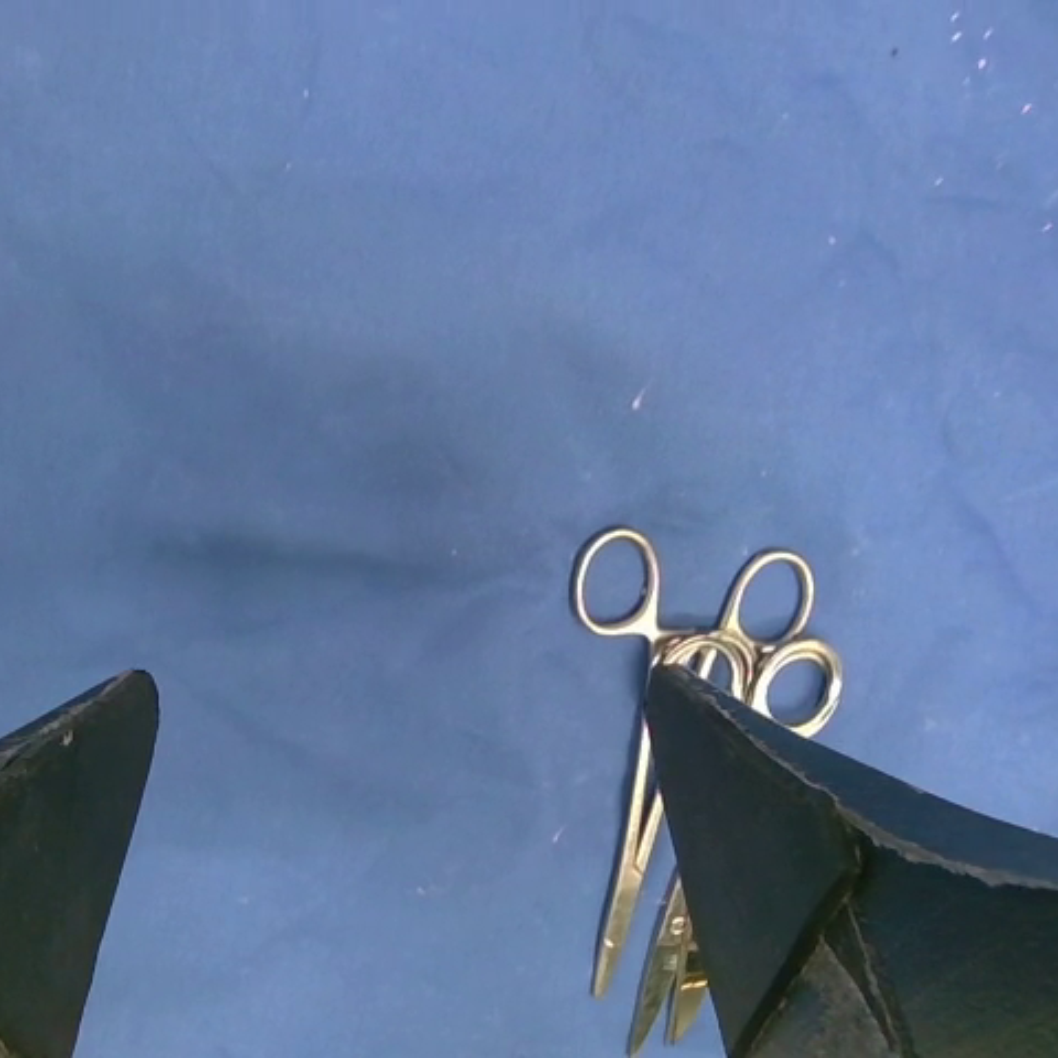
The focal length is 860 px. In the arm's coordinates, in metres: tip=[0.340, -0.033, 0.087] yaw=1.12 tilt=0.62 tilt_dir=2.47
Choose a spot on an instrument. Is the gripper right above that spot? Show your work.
Instrument: pixel (673, 979)
Where the gripper would land: (372, 570)
Gap right in the picture ~ 0.088 m
Gap up in the picture ~ -0.131 m
Picture right, in the arm's axes = (cos(yaw), sin(yaw)) = (cos(1.12), sin(1.12)) = (0.436, 0.900)
Picture up, in the arm's axes = (-sin(yaw), cos(yaw)) = (-0.900, 0.436)
Move = gap right * picture right + gap up * picture up = 0.088 * (0.436, 0.900) + (-0.131) * (-0.900, 0.436) = (0.156, 0.022) m
Goal = tip + move = (0.340, -0.033) + (0.156, 0.022) = (0.496, -0.011) m
Length of the move = sqrt(0.156**2 + 0.022**2) = 0.158 m
Lined up (within 0.02 m)? 0.158 >= 0.02, so no
